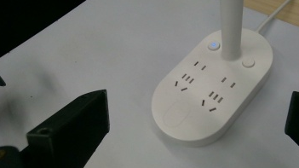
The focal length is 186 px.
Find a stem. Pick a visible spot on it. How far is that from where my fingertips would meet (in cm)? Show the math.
Where the fingertips would meet: at (192, 92), depth ≈ 11.2 cm
Stem: at (231, 18), depth ≈ 18.1 cm
Ahead = object depth − fingertip depth = 18.1 − 11.2 = 6.9 cm
Right of the fingertips ≈ 4.3 cm
Down from the fingertips ≈ -6.8 cm
Straight-line distance = √(ahead² + right² + down²) = √(6.9² + 4.3² + (-6.8)²) = 10.6 cm
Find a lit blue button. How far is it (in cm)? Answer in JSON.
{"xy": [214, 45], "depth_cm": 24.9}
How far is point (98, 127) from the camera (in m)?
0.083
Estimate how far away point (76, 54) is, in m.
0.366
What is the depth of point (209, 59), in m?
0.242
